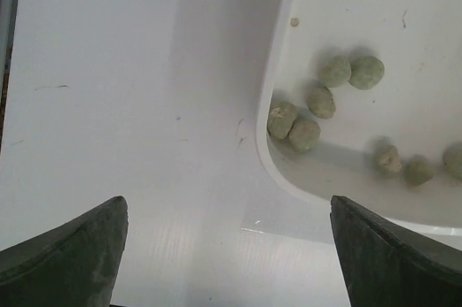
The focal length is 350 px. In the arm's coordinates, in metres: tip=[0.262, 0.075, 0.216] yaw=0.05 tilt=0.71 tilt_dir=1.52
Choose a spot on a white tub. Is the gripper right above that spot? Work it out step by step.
White tub: pixel (428, 10)
Going straight down, the gripper lands at: (214, 145)
Offset right in the picture ≈ 0.215 m
Offset up in the picture ≈ 0.130 m
Picture right, in the arm's axes = (cos(yaw), sin(yaw)) = (cos(0.05), sin(0.05)) = (0.999, 0.050)
Picture up, in the arm's axes = (-sin(yaw), cos(yaw)) = (-0.050, 0.999)
Move = offset right × picture right + offset up × picture up = 0.215 × (0.999, 0.050) + 0.130 × (-0.050, 0.999) = (0.208, 0.141) m
New position = tip + move = (0.262, 0.075) + (0.208, 0.141) = (0.470, 0.216) m
Distance to move = √(0.208² + 0.141²) = 0.251 m
Lined up (within 0.02 m)? 0.251 ≥ 0.02, so no
